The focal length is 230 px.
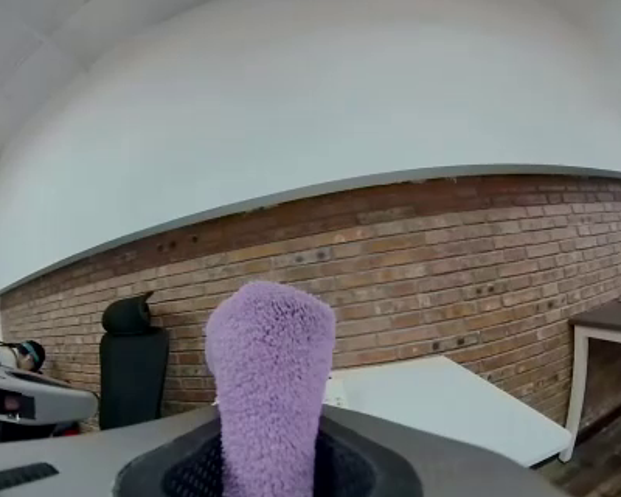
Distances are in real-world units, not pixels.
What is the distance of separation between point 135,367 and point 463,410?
1.054m

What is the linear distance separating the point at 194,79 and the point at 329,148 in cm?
78.7

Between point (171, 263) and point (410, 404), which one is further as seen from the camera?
point (171, 263)

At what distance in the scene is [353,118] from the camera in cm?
86.9

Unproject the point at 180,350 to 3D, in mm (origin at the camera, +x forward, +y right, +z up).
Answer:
(873, -573, -446)

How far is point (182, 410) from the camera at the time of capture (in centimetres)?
81.5

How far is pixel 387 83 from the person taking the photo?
0.896m

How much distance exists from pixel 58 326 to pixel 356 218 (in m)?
1.904

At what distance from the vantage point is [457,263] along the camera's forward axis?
0.879m

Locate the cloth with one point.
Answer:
(267, 404)

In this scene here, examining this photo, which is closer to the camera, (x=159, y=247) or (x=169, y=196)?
(x=169, y=196)

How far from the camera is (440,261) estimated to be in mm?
884

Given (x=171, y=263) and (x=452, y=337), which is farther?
(x=171, y=263)

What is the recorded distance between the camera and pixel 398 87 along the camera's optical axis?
889 millimetres

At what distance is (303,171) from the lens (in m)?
0.840

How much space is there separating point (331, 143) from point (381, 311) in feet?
2.121

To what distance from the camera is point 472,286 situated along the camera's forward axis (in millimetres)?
856

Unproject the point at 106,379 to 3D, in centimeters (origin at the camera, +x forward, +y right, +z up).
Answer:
(68.6, -88.9, -55.7)
